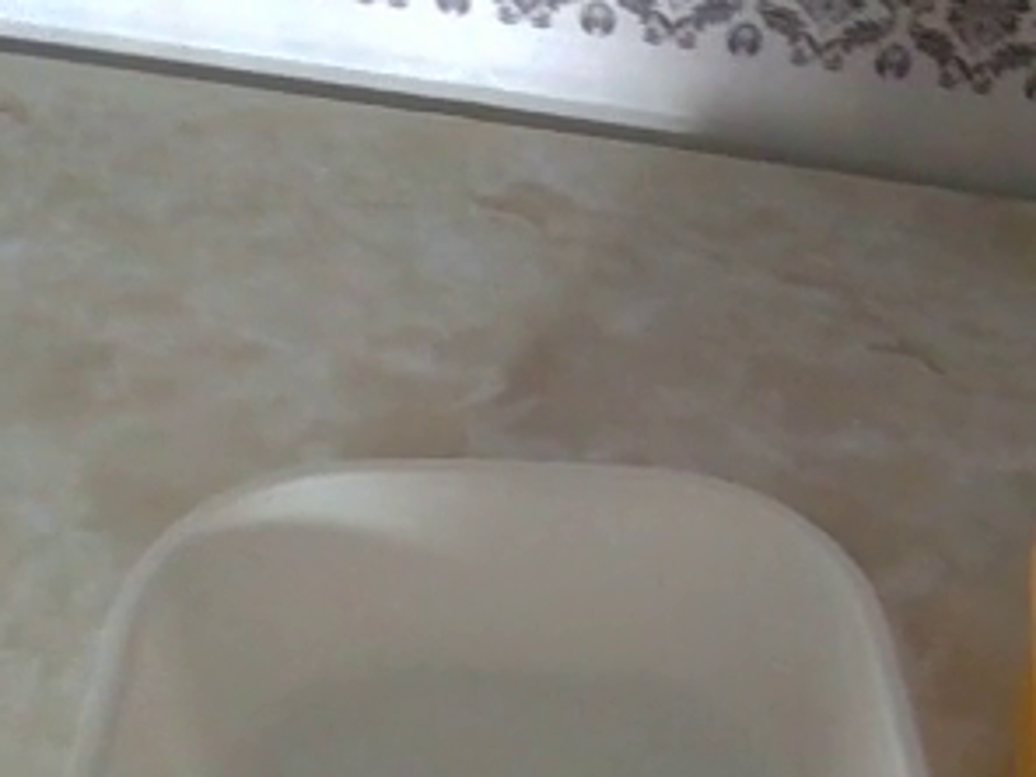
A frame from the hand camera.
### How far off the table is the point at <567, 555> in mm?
Its height is 45 millimetres.

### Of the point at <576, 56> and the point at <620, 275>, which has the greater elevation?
It's the point at <576, 56>.

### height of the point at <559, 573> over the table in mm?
Its height is 39 millimetres.

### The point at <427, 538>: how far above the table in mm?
Its height is 48 millimetres.

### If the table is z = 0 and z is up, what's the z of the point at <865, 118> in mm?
Its height is 16 millimetres.

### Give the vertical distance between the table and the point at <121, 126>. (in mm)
Its height is 0 millimetres.

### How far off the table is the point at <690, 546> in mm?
Its height is 53 millimetres.

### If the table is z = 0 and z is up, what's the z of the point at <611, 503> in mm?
It's 60 millimetres up.

